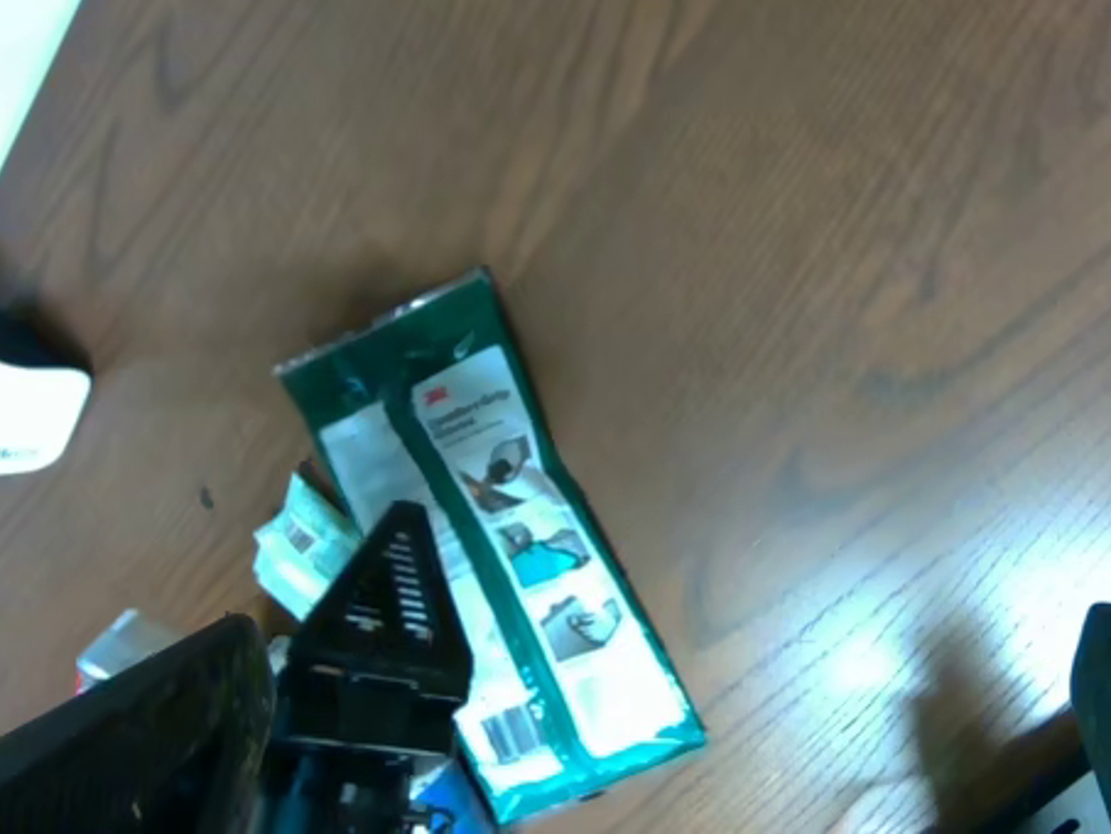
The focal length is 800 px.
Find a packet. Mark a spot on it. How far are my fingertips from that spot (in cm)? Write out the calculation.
Where the fingertips would meet: at (655, 681), depth ≈ 9.5 cm
Packet: at (410, 393), depth ≈ 46.8 cm
Forward = object depth − fingertip depth = 46.8 − 9.5 = 37.3 cm
Right of the fingertips ≈ -14.5 cm
Down from the fingertips ≈ -3.2 cm
Straight-line distance = √(forward² + right² + down²) = √(37.3² + (-14.5)² + (-3.2)²) = 40.1 cm
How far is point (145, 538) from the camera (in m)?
0.56
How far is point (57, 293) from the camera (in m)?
0.55
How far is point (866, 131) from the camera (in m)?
0.39
